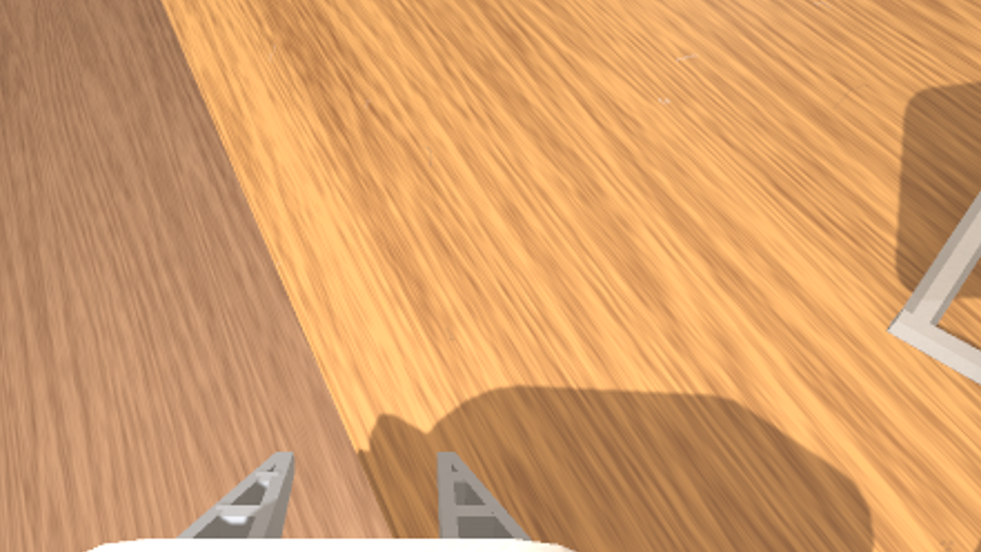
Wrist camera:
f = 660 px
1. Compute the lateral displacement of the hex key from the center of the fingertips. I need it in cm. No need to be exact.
14 centimeters to the right or so.
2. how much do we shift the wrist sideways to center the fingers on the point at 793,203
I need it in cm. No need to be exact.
Best guess: 11 centimeters to the right.
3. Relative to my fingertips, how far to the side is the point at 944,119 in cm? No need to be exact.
16 centimeters to the right or so.
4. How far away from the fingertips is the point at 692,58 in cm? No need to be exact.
It measures 16 centimeters.
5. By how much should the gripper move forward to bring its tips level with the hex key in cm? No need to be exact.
Roughly 3 centimeters ahead of the tips.
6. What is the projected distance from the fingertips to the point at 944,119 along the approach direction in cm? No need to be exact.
7 centimeters from the fingertips.
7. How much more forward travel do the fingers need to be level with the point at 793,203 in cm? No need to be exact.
About 5 centimeters, forward only.
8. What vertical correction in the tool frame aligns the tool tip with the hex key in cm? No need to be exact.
Nudge it 3 centimeters up.
